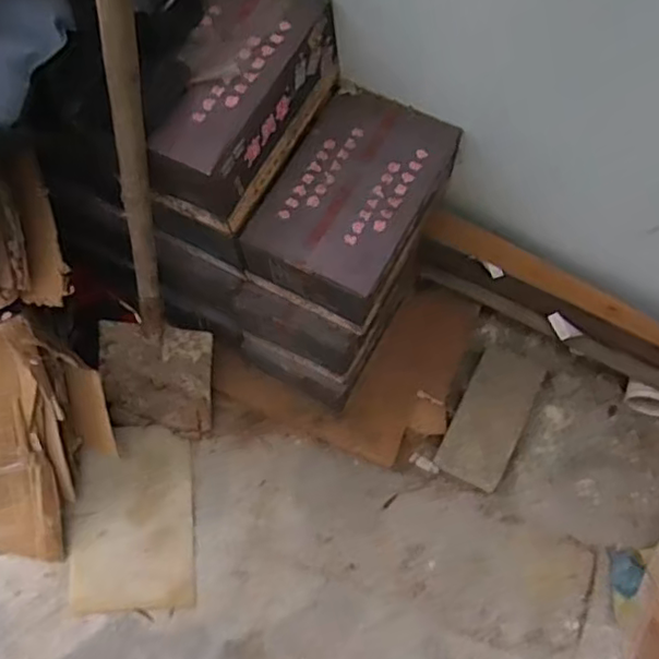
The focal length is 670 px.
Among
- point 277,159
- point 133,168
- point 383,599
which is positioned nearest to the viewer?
point 133,168

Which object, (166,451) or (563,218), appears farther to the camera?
(166,451)

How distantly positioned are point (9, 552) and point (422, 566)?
0.712 m

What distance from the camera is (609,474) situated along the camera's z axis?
4.015 feet

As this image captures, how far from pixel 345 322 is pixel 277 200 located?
0.193 metres

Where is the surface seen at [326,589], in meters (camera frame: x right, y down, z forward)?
(-0.005, 0.436, 1.125)

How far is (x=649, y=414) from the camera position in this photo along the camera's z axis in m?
1.238

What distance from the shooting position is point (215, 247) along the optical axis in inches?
36.99

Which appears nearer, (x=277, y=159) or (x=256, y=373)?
(x=277, y=159)

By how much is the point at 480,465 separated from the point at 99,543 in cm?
66.9

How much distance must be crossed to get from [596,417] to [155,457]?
815 millimetres

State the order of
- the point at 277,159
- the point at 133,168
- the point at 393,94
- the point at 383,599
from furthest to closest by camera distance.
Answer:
the point at 383,599
the point at 393,94
the point at 277,159
the point at 133,168

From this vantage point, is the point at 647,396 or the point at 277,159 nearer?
the point at 277,159

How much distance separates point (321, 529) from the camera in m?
1.161

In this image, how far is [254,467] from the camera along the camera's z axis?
3.934ft

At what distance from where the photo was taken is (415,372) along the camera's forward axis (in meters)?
1.183

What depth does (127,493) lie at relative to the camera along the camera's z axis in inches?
46.66

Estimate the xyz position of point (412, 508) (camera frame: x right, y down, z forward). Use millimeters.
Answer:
(145, 313, 1171)

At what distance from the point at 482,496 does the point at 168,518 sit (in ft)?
1.801

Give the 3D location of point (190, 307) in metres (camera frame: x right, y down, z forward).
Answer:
(-0.233, -0.037, 1.127)

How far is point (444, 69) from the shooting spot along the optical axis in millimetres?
958

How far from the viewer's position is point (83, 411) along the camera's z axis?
44.07 inches

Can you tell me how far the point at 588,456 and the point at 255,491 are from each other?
1.999 feet
